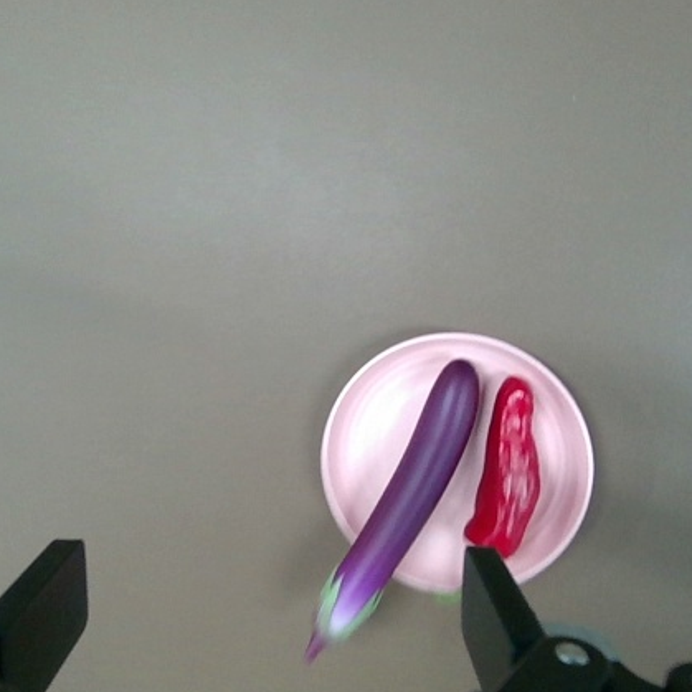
Q1. Please work out how wide the long glossy purple eggplant is.
A1. Measured across, the long glossy purple eggplant comes to 3.3 centimetres.

Q2. What's the distance between the red chili at column 511, row 486 and the long glossy purple eggplant at column 430, row 461?
A2. The distance separating the red chili at column 511, row 486 and the long glossy purple eggplant at column 430, row 461 is roughly 6.1 centimetres.

